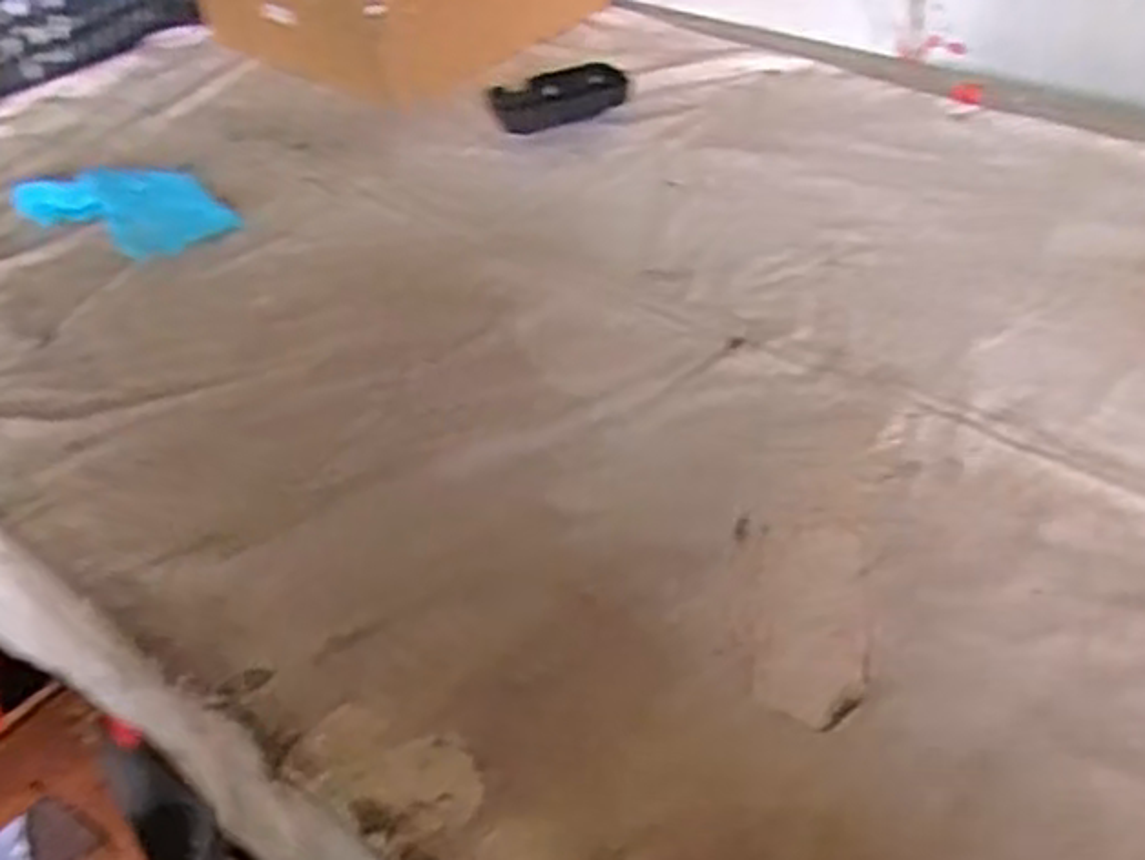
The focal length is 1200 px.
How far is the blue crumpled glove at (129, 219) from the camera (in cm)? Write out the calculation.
Edge pixels: (17, 213), (237, 213)
Real size ≈ 15.7 cm
Size in the image = 237 − 17 = 220 px
Depth = focal length × real size ÷ size in the image = 1200 × 15.7 ÷ 220 = 85.6 cm
